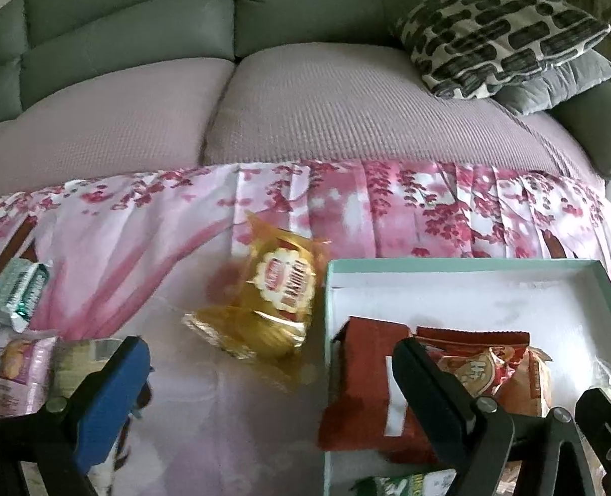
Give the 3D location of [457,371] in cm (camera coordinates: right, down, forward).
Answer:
(8.0, 6.2, 13.7)

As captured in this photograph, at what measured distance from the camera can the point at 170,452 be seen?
14.1 cm

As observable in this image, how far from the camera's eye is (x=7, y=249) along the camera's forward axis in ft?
0.731

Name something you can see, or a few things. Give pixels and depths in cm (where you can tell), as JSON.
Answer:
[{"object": "grey sofa", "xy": [180, 10], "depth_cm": 61.2}, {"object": "patterned pillow", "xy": [501, 34]}]

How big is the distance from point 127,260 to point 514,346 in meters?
0.287

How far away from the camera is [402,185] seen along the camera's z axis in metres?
0.297

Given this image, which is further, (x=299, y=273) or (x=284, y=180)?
(x=284, y=180)

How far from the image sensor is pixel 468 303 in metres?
0.210

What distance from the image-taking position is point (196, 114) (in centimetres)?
46.6

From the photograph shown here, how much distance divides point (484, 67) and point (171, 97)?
560 millimetres

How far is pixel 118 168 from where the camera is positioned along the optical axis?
347 millimetres

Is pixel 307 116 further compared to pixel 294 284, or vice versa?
pixel 307 116

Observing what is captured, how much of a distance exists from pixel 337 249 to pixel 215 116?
37.3 cm

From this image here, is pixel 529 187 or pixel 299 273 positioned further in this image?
pixel 529 187

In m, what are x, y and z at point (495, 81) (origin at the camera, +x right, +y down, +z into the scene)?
(0.330, -0.279, 0.393)

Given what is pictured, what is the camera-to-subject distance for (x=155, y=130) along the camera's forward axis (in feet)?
1.340

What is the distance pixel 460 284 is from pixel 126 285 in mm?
260

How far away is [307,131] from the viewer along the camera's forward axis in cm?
36.7
